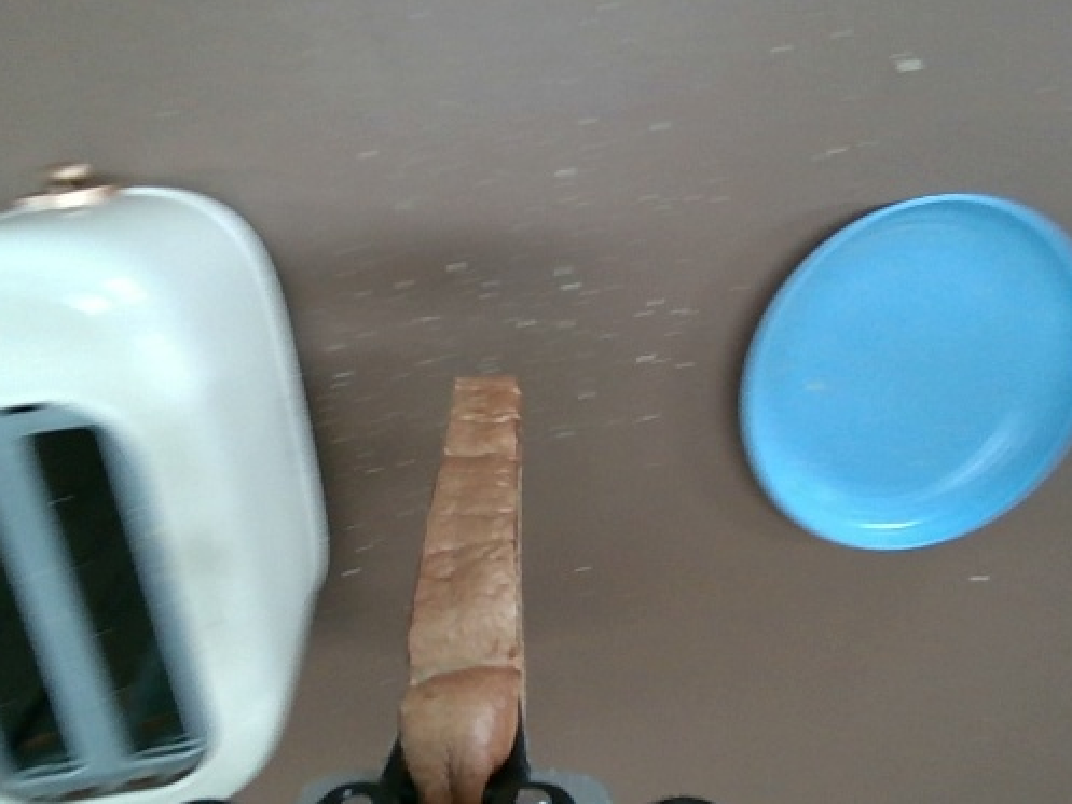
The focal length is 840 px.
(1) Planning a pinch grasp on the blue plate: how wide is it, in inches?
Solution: Approx. 7.9 inches
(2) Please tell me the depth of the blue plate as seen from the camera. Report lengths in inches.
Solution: Approx. 18.0 inches
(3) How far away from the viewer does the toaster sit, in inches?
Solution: Approx. 11.0 inches
